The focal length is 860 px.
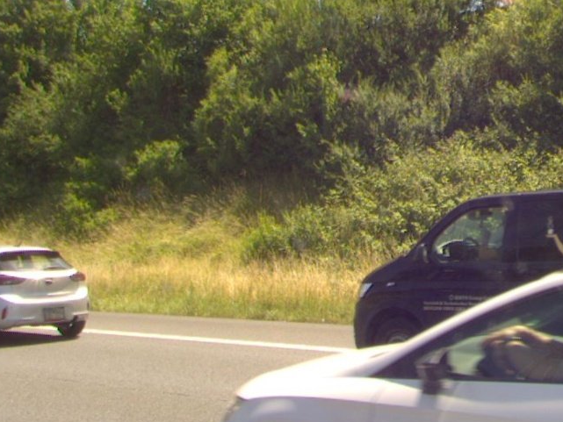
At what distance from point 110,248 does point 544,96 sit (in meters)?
14.2

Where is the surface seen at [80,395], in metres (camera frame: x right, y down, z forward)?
(-1.90, 1.73, 8.81)

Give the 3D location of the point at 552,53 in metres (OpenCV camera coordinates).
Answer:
(8.21, -4.63, 25.38)

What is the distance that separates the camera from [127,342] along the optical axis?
1333 centimetres

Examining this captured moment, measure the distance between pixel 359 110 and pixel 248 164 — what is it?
494 cm

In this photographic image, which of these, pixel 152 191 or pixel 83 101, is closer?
pixel 152 191

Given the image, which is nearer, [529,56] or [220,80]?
[529,56]

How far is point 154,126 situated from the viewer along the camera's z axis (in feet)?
114

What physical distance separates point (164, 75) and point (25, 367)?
23.9m

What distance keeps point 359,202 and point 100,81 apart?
17.8 m

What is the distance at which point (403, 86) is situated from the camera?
26.8 meters

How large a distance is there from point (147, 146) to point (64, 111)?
611cm

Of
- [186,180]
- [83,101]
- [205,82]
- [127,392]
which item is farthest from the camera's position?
[83,101]

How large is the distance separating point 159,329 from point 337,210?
8852 mm

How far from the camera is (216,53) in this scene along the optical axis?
3510cm

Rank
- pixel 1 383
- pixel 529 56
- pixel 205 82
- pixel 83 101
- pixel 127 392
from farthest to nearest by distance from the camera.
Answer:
pixel 83 101 → pixel 205 82 → pixel 529 56 → pixel 1 383 → pixel 127 392

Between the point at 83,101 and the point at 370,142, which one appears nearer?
the point at 370,142

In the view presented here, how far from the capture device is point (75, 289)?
1416 cm

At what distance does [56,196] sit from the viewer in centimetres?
3366

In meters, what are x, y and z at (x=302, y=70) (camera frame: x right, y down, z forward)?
(0.74, -4.31, 27.97)

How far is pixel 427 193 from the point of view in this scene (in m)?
21.7

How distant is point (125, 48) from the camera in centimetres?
3975

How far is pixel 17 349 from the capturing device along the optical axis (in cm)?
1290
